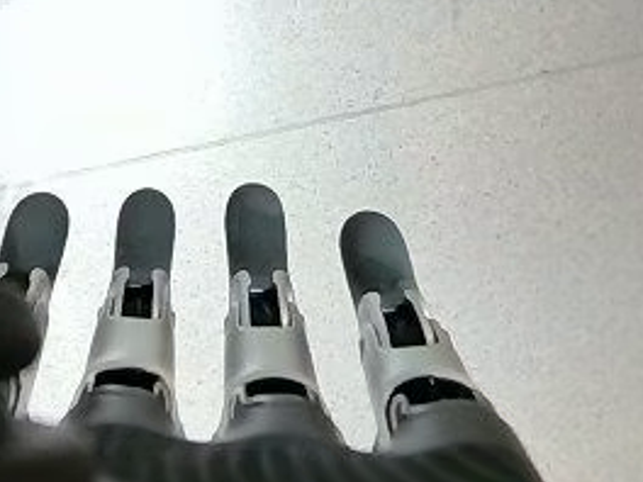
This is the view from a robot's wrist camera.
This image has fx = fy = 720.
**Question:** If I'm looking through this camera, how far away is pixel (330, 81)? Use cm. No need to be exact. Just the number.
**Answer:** 52

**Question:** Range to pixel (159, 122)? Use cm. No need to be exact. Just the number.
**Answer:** 49

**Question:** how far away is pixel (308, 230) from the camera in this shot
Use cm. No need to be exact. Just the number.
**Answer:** 55

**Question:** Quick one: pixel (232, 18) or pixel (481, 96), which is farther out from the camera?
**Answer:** pixel (481, 96)

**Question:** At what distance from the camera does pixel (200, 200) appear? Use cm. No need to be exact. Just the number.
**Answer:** 52

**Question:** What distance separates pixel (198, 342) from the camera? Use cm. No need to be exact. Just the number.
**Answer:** 55

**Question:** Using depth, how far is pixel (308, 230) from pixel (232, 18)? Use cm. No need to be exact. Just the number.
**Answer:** 17

